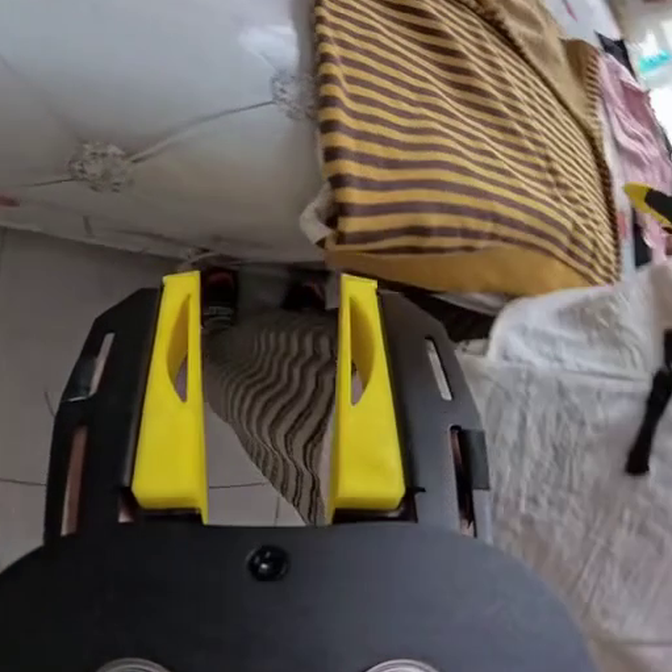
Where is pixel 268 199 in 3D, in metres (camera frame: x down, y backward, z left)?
(-0.080, -0.205, 0.039)

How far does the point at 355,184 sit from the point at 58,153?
0.529ft

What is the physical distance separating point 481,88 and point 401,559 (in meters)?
0.359

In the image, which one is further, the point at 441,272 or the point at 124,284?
the point at 124,284

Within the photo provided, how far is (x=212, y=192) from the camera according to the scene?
0.615 feet

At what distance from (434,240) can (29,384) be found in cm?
98.6

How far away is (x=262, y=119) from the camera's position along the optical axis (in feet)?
0.582

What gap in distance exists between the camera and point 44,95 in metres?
0.112

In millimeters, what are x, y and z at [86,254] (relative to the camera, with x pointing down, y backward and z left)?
(-195, -792, 642)

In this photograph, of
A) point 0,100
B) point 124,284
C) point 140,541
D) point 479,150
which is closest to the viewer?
point 140,541

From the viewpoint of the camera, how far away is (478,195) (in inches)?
9.73

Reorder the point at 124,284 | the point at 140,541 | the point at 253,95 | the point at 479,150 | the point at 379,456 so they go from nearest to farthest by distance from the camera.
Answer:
the point at 140,541
the point at 379,456
the point at 253,95
the point at 479,150
the point at 124,284

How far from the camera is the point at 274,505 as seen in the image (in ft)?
3.971

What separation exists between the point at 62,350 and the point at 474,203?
963mm

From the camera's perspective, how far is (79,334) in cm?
79.0

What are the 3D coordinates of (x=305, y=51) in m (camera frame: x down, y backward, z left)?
(-0.175, -0.185, 0.013)

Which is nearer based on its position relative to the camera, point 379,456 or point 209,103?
point 379,456

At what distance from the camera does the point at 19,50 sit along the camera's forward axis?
0.095 m

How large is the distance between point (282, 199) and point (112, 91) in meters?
0.114

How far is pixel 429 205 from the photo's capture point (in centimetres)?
22.3

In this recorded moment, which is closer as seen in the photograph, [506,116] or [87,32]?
[87,32]

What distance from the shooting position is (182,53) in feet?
0.470

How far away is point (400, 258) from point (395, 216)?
3.9 cm
